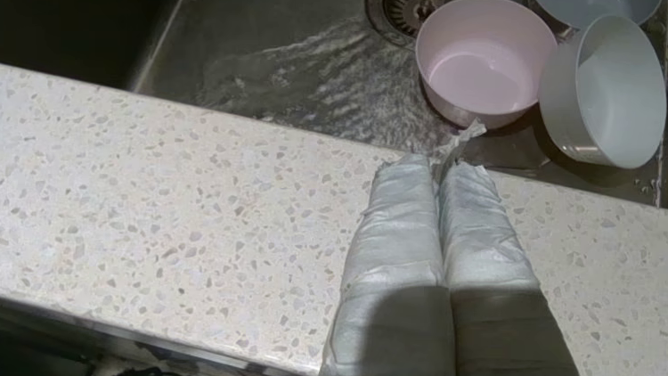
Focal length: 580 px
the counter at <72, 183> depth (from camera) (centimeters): 24.0
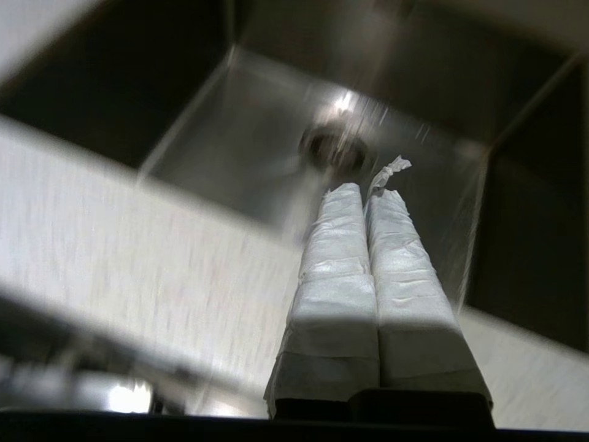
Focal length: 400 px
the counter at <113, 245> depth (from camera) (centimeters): 25.9
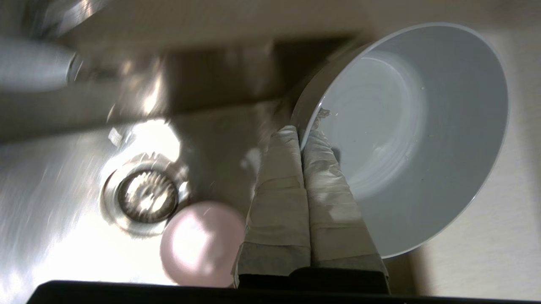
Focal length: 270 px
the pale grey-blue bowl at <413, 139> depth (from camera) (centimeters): 19.3
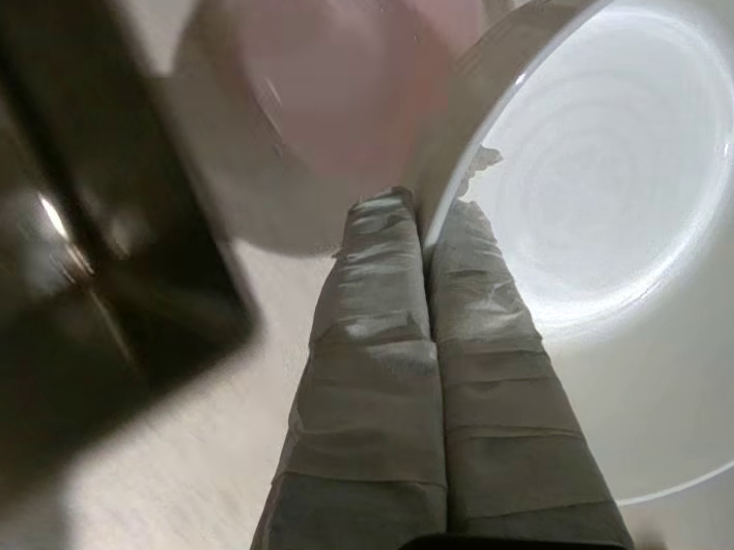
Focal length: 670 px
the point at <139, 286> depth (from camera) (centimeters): 28.8
